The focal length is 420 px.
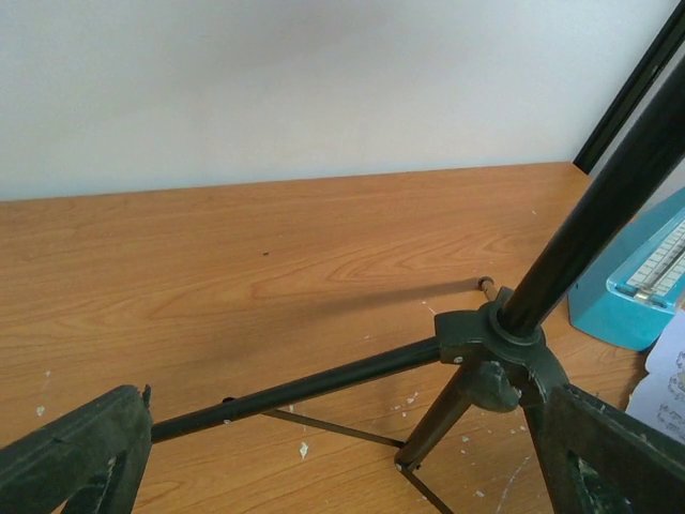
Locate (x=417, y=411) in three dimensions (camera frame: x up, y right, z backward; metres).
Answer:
(-0.146, 0.075, -0.398)

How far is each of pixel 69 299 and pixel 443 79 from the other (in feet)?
1.801

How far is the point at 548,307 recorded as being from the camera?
18.8cm

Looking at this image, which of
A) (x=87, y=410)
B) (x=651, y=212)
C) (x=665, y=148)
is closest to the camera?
(x=87, y=410)

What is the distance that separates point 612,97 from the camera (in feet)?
2.474

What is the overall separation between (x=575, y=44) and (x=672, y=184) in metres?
0.300

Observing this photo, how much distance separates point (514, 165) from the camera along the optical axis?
2.550ft

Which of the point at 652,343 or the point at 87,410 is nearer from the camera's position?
the point at 87,410

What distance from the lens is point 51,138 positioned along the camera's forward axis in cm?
47.6

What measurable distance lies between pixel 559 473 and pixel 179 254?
18.29 inches

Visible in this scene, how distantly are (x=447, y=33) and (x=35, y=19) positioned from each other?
1.528 feet

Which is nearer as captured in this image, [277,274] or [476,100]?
[277,274]

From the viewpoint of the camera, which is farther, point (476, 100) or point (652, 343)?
point (476, 100)

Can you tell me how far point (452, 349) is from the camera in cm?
20.6

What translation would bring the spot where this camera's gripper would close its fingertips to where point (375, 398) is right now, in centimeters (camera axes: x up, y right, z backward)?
(-10.0, 3.3, -30.5)

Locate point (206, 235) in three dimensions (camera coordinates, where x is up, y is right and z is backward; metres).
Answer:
(0.028, -0.164, -0.514)

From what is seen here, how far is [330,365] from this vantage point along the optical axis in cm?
41.7

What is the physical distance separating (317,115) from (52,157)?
32.9cm

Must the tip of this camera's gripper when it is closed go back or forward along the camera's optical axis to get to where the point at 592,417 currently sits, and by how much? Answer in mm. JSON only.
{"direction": "back", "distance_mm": 21}

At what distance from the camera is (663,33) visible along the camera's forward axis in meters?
0.678

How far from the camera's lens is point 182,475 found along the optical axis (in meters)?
0.326

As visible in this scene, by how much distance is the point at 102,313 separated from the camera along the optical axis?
41.4 cm

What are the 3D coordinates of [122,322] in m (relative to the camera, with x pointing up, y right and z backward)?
(-0.064, -0.213, -0.410)

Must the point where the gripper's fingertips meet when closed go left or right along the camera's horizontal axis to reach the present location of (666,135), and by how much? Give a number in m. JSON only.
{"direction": "right", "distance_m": 0.102}

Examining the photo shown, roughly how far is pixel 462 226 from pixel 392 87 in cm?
22.2

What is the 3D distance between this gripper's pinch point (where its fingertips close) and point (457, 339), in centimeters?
12.3

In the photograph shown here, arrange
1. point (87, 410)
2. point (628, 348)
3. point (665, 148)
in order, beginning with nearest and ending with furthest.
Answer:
point (87, 410) < point (665, 148) < point (628, 348)
